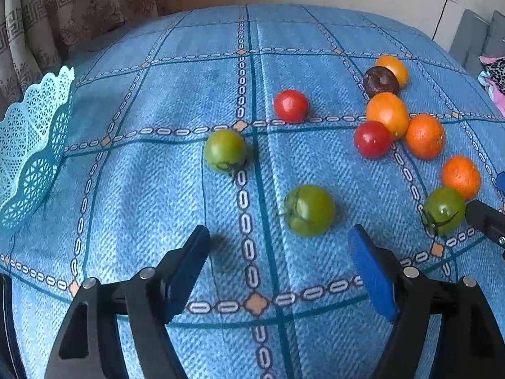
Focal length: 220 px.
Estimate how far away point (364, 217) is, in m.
0.135
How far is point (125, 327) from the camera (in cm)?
8.2
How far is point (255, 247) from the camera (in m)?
0.122
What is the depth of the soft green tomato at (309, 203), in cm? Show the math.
Real size ≈ 2.8 cm
Endpoints: (309, 184), (309, 237)
Size in pixels = 237 − 184 = 53 px
Distance = focal length × real size / size in pixels = 220 × 2.8 / 53 = 11.6 cm
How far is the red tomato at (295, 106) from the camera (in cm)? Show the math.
Real size ≈ 2.7 cm
Endpoints: (273, 106), (308, 106)
Size in pixels = 308 − 273 = 35 px
Distance = focal length × real size / size in pixels = 220 × 2.7 / 35 = 17.0 cm
